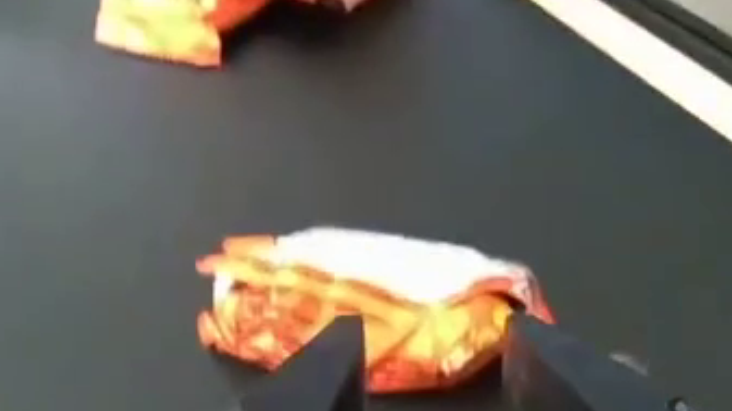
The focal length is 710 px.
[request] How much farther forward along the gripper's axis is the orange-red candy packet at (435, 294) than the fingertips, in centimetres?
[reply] 2.6 centimetres along the approach axis.
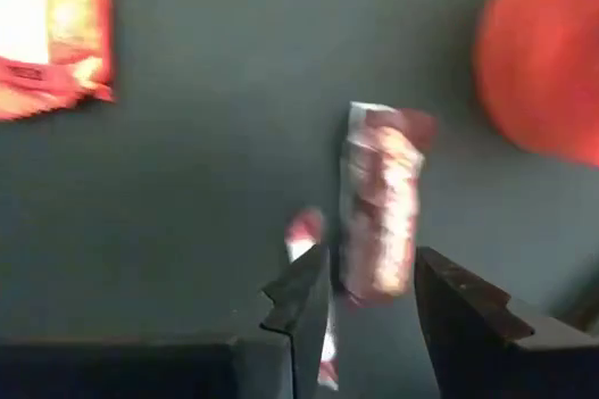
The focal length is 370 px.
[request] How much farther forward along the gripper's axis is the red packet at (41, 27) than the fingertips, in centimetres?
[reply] 3.5 centimetres along the approach axis.
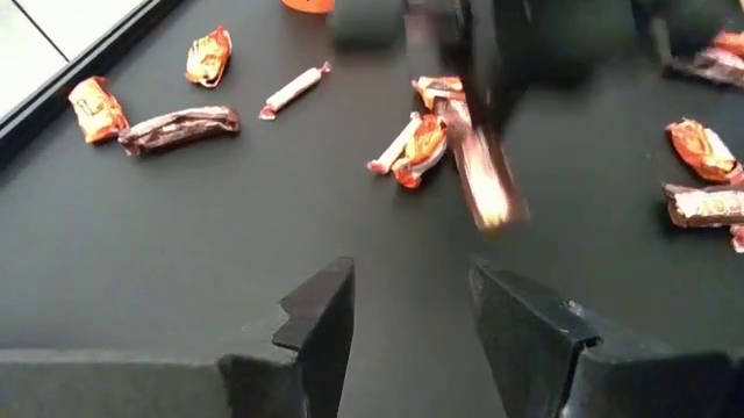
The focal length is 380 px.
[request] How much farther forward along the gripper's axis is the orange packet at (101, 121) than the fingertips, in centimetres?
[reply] 24.1 centimetres along the approach axis.
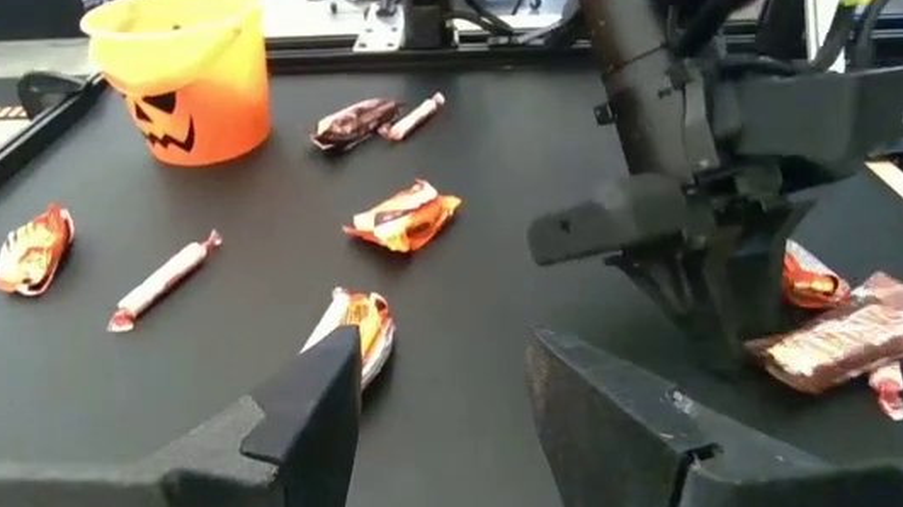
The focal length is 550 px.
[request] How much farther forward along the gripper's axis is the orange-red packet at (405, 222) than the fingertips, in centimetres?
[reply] 25.0 centimetres along the approach axis.
